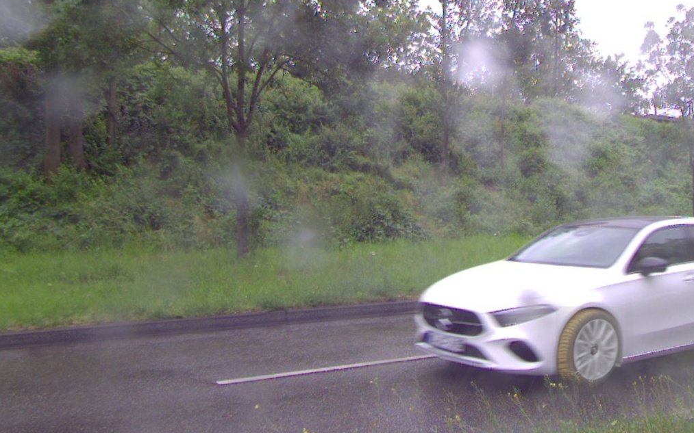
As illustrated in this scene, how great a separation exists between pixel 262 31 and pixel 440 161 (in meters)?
12.9

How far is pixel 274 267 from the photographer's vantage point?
1338 centimetres

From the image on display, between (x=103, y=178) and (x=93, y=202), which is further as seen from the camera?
(x=103, y=178)

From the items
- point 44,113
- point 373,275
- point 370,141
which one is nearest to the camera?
point 373,275

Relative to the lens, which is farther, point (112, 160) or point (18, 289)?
point (112, 160)

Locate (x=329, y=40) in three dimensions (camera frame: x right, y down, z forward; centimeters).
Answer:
(-28, -289, 1144)

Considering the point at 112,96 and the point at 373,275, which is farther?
the point at 112,96

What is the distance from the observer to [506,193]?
22798 mm

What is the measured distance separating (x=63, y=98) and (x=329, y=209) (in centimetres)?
769

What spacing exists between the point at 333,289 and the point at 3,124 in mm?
12754

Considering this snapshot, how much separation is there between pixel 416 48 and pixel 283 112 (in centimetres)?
3880

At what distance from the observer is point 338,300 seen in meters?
10.4

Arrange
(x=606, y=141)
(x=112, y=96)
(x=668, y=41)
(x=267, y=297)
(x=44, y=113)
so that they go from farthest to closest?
1. (x=606, y=141)
2. (x=112, y=96)
3. (x=668, y=41)
4. (x=44, y=113)
5. (x=267, y=297)

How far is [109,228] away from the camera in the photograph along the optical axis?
608 inches

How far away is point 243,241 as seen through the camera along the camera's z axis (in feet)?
46.0

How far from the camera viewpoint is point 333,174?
805 inches

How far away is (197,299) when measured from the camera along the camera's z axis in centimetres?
958

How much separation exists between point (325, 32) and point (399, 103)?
44.5 ft

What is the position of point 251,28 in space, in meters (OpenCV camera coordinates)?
(-1.81, -3.45, 12.83)

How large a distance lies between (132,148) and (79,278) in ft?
29.1

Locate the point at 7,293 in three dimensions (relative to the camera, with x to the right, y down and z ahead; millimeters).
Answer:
(-4498, 967, 9320)

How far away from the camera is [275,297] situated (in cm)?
988

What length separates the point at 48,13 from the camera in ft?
36.8
